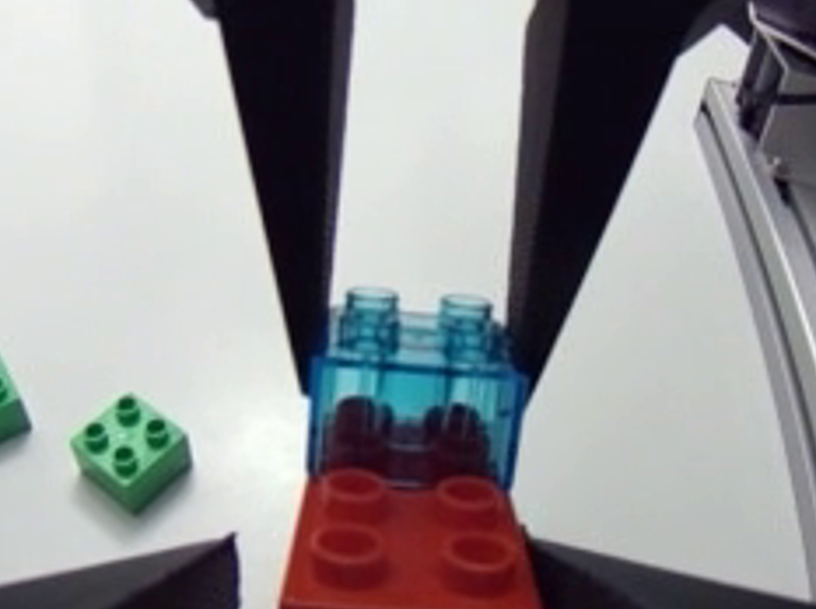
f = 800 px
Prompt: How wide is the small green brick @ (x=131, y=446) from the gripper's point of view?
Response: About 34 millimetres across.

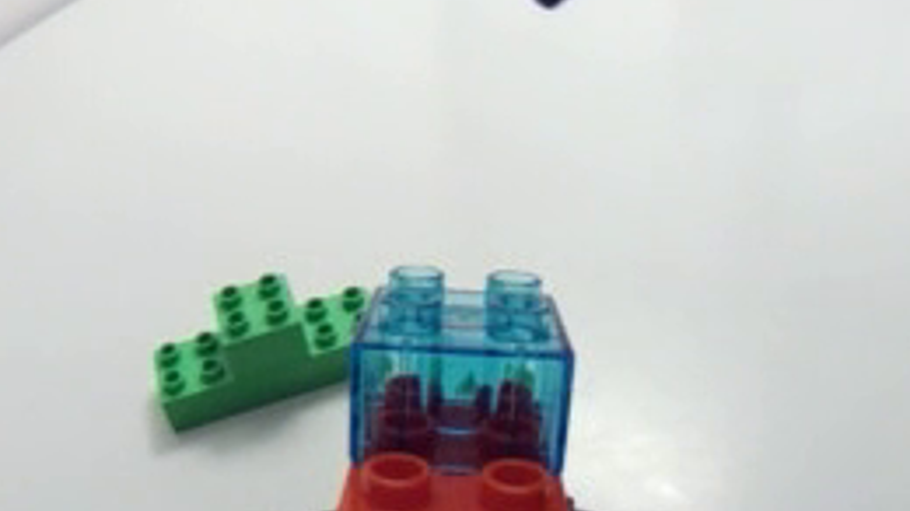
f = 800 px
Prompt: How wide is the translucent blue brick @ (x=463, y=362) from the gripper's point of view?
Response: About 31 millimetres across.

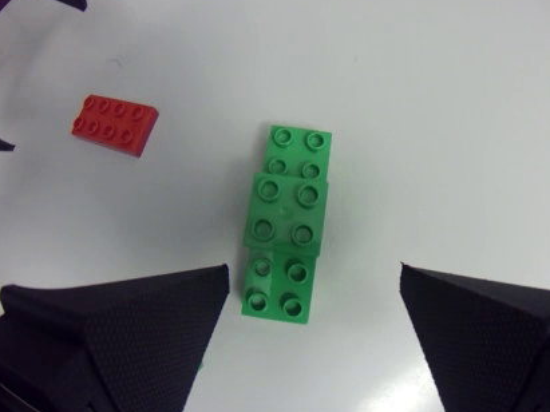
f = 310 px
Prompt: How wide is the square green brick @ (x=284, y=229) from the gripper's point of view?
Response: About 30 millimetres across.

